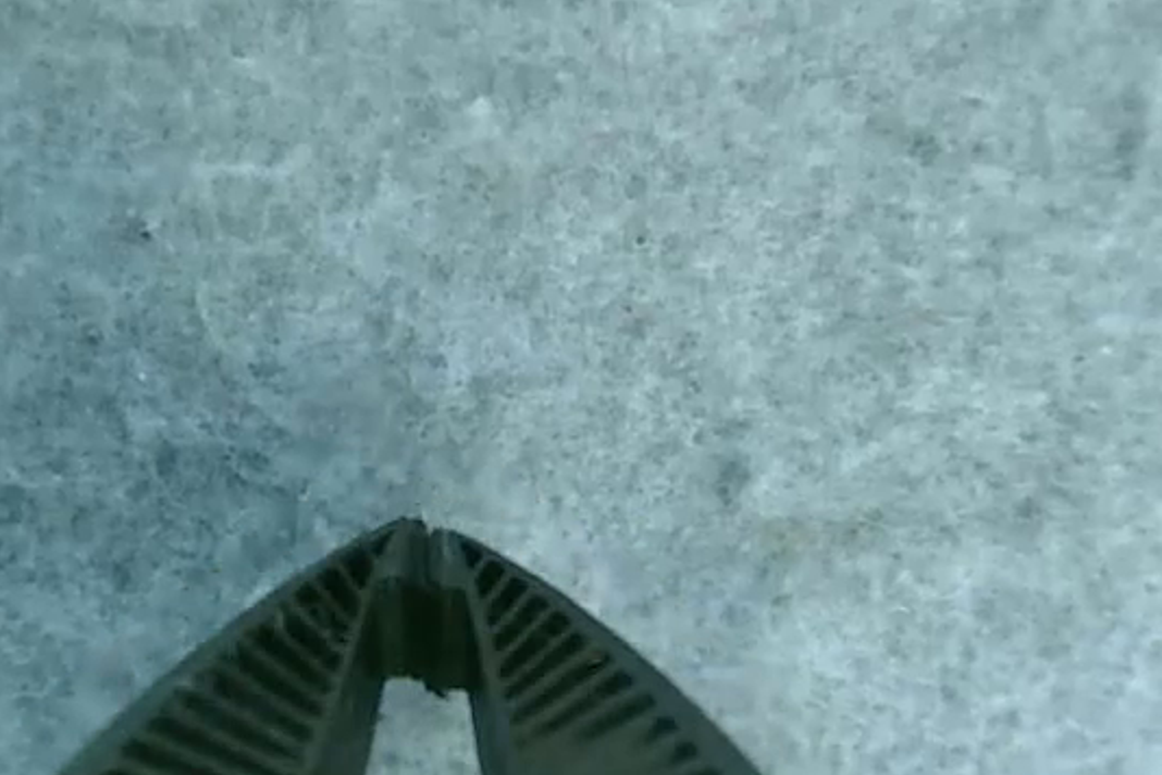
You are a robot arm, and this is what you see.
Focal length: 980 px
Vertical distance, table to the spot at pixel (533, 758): 46 millimetres.
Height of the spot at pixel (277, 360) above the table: 0 millimetres.
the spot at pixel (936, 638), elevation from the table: 0 millimetres.
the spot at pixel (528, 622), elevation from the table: 28 millimetres.
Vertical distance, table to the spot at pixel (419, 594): 22 millimetres.
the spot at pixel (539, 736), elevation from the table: 44 millimetres.
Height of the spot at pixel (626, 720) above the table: 42 millimetres.
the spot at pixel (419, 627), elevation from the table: 20 millimetres.
